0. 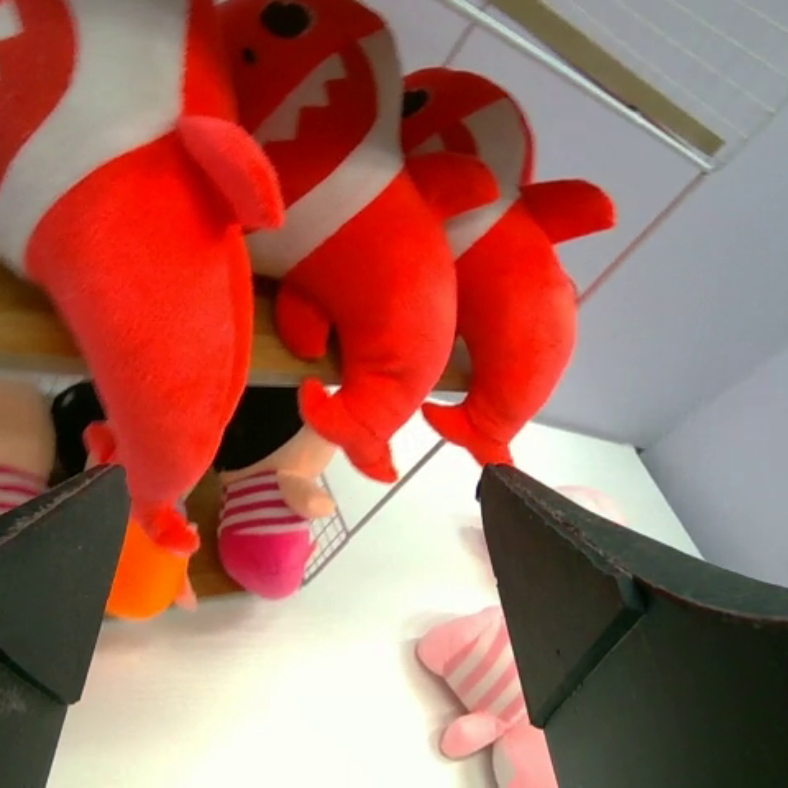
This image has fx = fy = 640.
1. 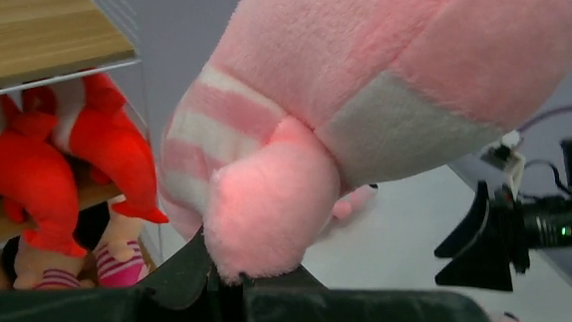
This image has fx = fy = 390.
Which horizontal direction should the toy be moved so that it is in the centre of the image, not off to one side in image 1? Left
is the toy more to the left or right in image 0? Right
